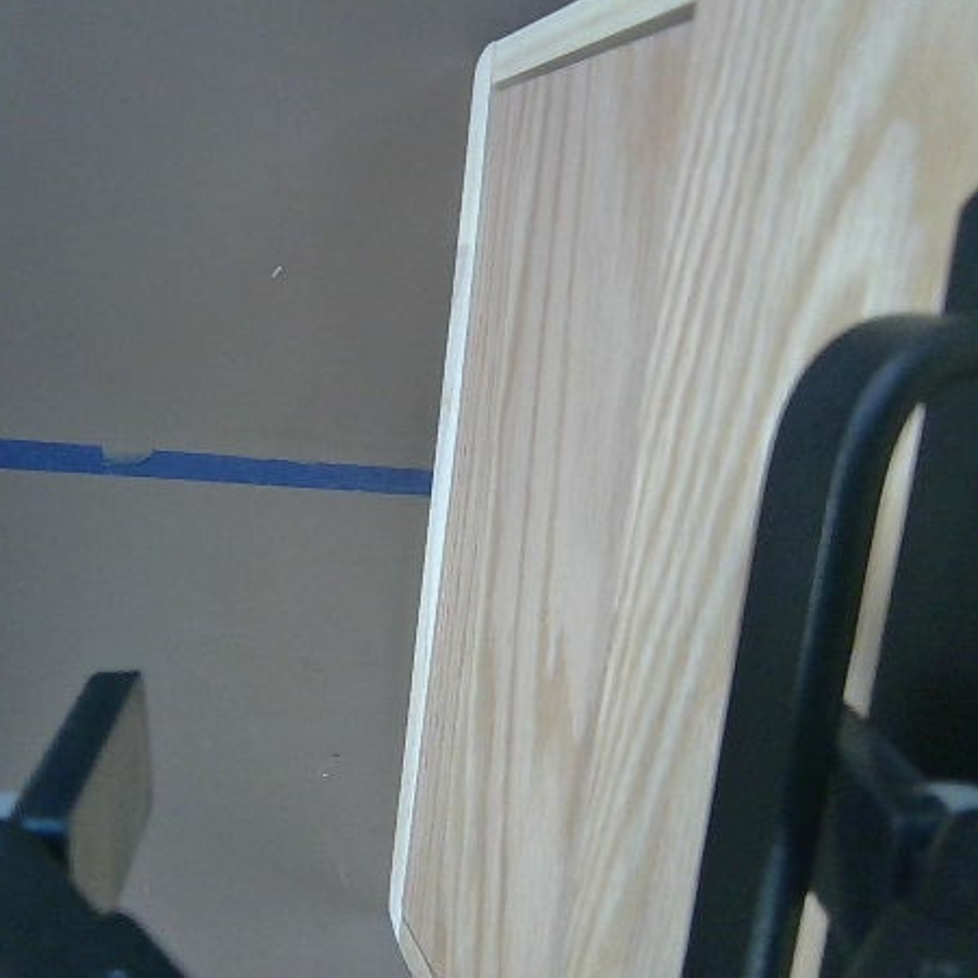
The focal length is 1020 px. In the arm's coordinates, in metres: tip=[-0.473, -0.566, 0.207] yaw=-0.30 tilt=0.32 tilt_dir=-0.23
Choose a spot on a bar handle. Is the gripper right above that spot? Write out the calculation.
Bar handle: pixel (777, 673)
Going straight down, the gripper lands at: (236, 469)
Error right in the image: about 0.027 m
Error up in the image: about 0.017 m, ignoring height (the point only appears below the landing spot because of the viewpoint)
Image right, in the arm's axes = (cos(yaw), sin(yaw)) = (cos(-0.30), sin(-0.30)) = (0.955, -0.296)
Image up, in the arm's axes = (-sin(yaw), cos(yaw)) = (0.296, 0.955)
Move = error right * image right + error up * image up = 0.027 * (0.955, -0.296) + 0.017 * (0.296, 0.955) = (0.031, 0.008) m
Goal = tip + move = (-0.473, -0.566) + (0.031, 0.008) = (-0.442, -0.558) m
Distance to move = sqrt(0.031^2 + 0.008^2) = 0.032 m
Lined up (within 0.02 m)? 0.032 >= 0.02, so no
